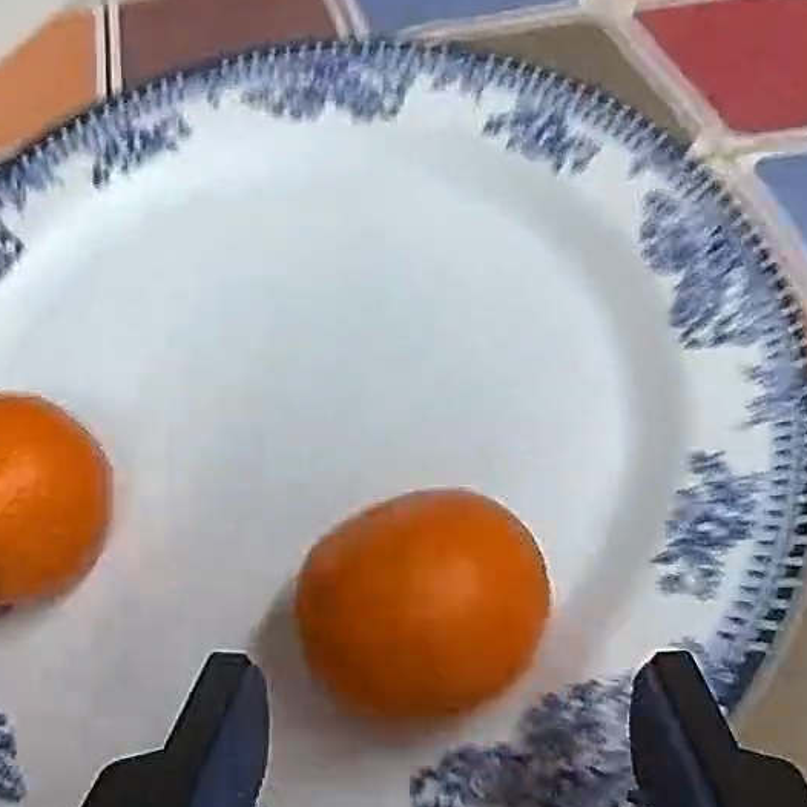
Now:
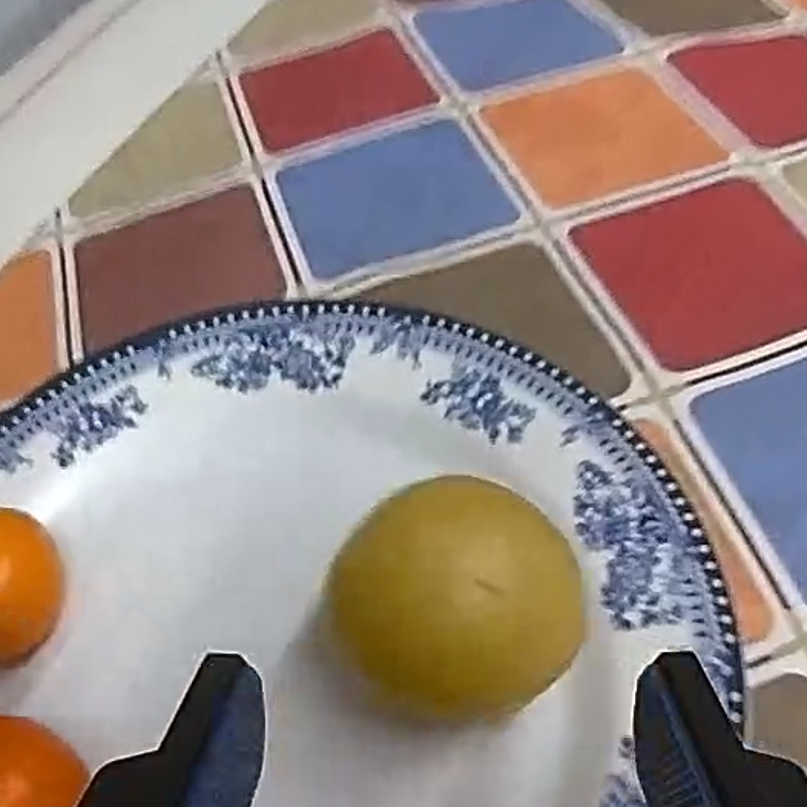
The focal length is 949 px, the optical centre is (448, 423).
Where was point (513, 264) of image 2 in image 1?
[574, 33]
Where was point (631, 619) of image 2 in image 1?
[700, 337]
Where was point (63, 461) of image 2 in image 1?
[98, 180]
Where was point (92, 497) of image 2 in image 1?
[125, 215]
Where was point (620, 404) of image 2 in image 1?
[687, 151]
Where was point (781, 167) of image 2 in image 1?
out of view
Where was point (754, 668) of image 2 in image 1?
out of view
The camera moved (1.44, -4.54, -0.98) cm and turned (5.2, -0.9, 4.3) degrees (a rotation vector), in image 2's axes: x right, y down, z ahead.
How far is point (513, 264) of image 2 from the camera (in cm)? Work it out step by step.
In image 1: (574, 33)
Lens distortion: too large to triangulate
Estimated depth ~ 27.9 cm
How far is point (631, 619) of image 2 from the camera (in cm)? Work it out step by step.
In image 1: (700, 337)
Lens distortion: small
Without the rotation = (700, 337) rotated by (-5.2, 0.9, -4.3) degrees = (711, 404)
Disparity in y = 404 - 619 = -215 px
Pixels from centre = 404 - 423 = -19 px
Depth = (focal length * move down - pixels from centre * move ahead) / disparity = (949 * (-4.54) - (-19) * (-0.98)) / (-215) = (-4308.46 - 18.62) / (-215) = -4327.08 / (-215) = 20.1 cm
